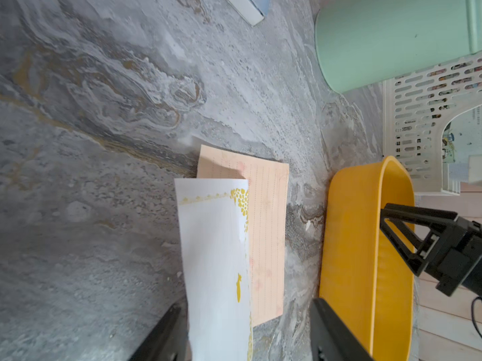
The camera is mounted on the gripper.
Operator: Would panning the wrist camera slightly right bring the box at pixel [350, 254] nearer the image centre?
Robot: Yes.
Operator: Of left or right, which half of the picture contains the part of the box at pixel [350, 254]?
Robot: Right.
